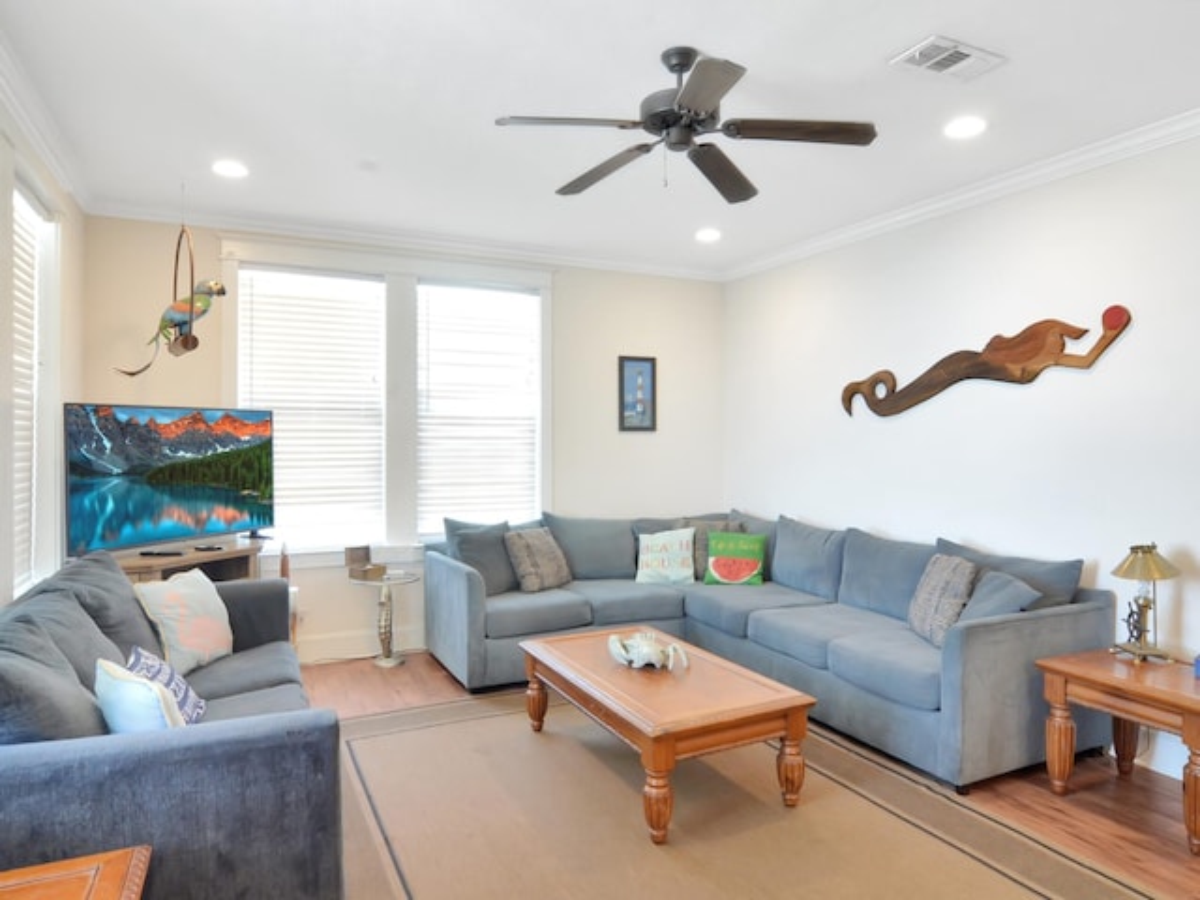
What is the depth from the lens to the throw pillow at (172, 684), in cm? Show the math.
Opposite edges: (131, 649), (203, 717)
True size parallel to the image plane ≈ 31.2 cm
Apparent size = √((203 - 131)² + (717 - 649)²) = 99 px
Focal length ≈ 750 px
Depth = focal length · true size / apparent size = 750 · 31.2 / 99 = 236.4 cm
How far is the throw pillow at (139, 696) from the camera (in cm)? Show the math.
Opposite edges: (96, 699), (175, 699)
True size parallel to the image plane ≈ 20.6 cm
Apparent size = 175 - 96 = 79 px
Depth = focal length · true size / apparent size = 750 · 20.6 / 79 = 195.6 cm
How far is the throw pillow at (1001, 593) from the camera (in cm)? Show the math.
Opposite edges: (963, 609), (1042, 595)
True size parallel to the image plane ≈ 35.3 cm
Apparent size = √((1042 - 963)² + (609 - 595)²) = 80 px
Depth = focal length · true size / apparent size = 750 · 35.3 / 80 = 330.9 cm
